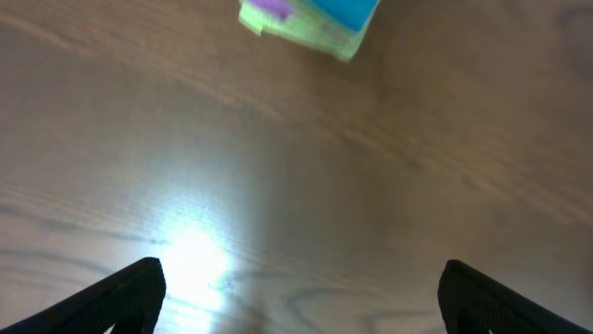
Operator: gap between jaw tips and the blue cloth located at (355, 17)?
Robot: around 0.243 m
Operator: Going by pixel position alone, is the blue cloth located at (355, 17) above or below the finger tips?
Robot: above
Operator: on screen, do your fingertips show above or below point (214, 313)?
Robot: above
